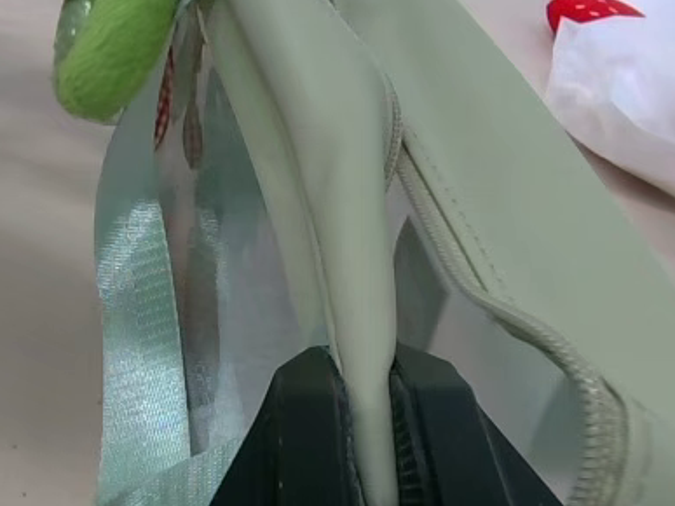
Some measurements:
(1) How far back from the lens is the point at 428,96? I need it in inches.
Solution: 5.4in
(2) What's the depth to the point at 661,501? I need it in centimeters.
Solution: 7.8cm
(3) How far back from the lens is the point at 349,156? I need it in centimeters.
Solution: 10.5cm
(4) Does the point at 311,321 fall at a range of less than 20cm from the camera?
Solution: yes
